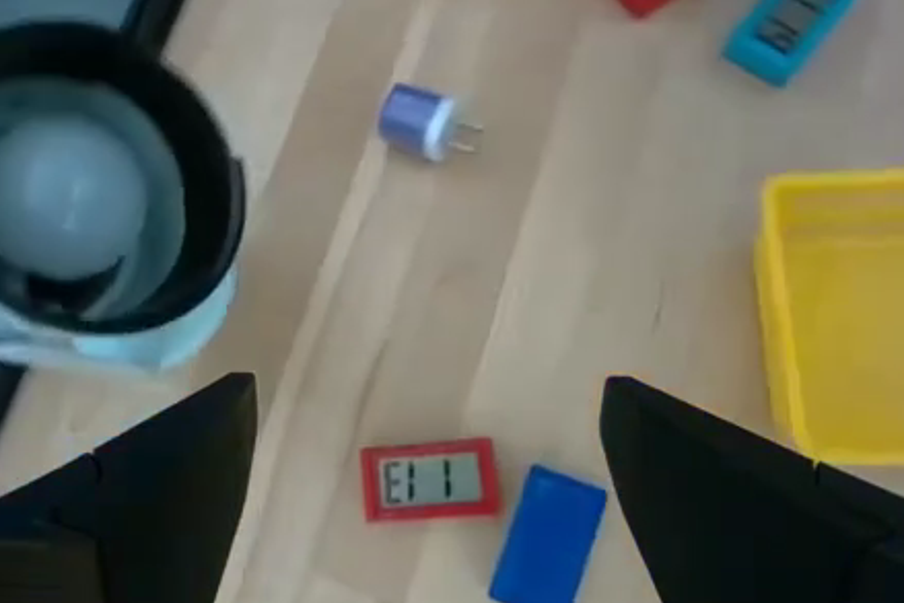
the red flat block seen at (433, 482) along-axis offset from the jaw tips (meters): 0.163
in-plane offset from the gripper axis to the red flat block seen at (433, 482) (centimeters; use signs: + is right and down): (2.1, 13.6)
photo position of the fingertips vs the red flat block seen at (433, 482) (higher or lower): higher
